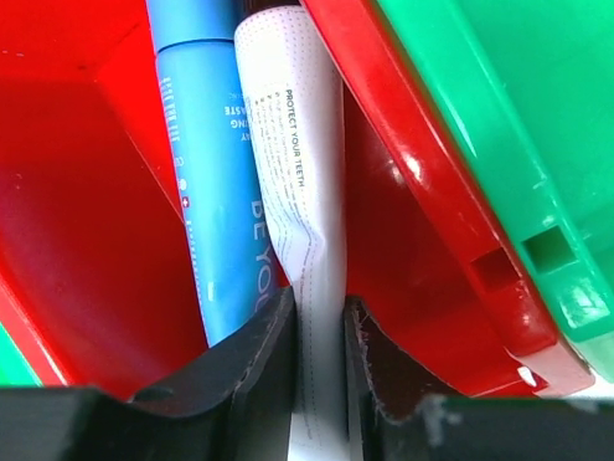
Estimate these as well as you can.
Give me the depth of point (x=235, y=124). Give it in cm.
14.2 centimetres
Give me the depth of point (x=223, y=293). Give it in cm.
14.1 centimetres
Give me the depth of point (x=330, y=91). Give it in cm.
13.1 centimetres
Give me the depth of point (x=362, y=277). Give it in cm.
17.2 centimetres
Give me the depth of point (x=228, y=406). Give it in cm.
6.4 centimetres
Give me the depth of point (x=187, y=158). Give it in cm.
14.3 centimetres
